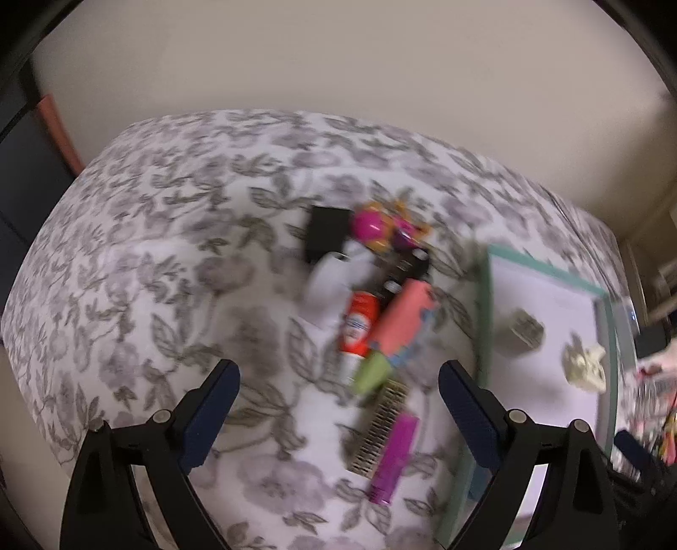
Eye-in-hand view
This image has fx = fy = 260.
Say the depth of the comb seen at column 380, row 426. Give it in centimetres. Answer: 17.9 centimetres or so.
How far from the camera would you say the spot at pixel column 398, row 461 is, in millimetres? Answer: I'd say 170 millimetres.
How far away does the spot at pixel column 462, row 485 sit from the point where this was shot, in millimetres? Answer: The camera is 146 millimetres from the spot at pixel column 462, row 485.
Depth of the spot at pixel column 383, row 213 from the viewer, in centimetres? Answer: It's 24.2 centimetres away.
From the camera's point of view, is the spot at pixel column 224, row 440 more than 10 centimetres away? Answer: yes
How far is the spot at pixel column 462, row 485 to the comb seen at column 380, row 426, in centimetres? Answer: The distance is about 9.0 centimetres.
